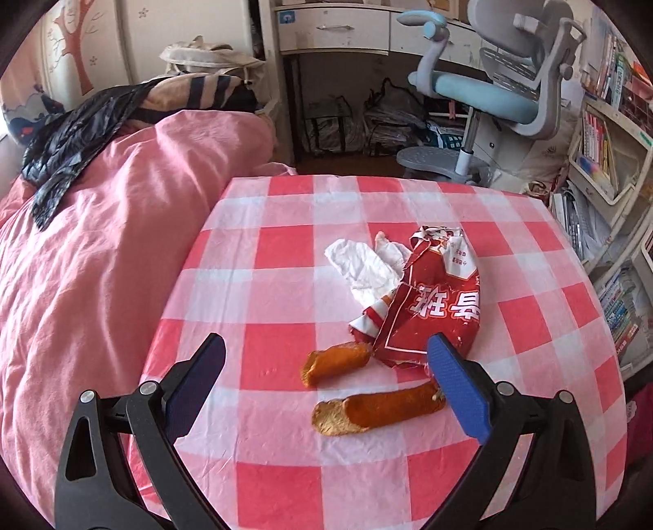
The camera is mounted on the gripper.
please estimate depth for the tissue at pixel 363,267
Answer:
About 212 mm.
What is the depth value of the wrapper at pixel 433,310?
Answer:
About 180 mm.
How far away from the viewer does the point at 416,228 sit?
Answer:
About 257 mm.
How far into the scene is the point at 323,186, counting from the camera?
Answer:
About 303 mm.
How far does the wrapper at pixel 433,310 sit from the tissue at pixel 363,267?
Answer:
About 68 mm.
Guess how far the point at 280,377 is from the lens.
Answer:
About 164 mm.
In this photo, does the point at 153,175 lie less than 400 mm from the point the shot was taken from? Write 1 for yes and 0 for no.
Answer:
1
